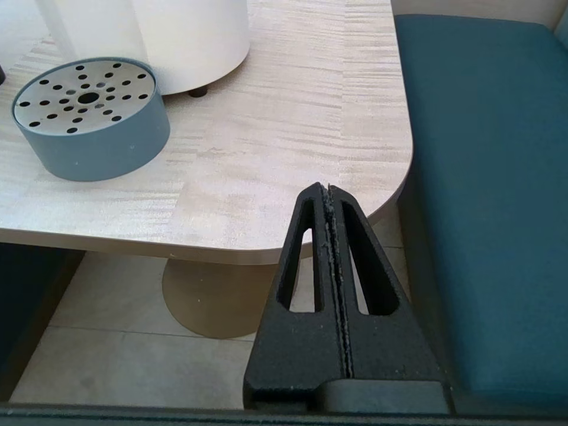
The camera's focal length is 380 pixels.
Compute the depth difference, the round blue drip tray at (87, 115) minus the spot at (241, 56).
-11.2 centimetres
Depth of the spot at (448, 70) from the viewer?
102.0 centimetres
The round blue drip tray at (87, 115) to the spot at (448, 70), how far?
97.3 centimetres
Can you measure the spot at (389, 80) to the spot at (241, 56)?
17.0 centimetres
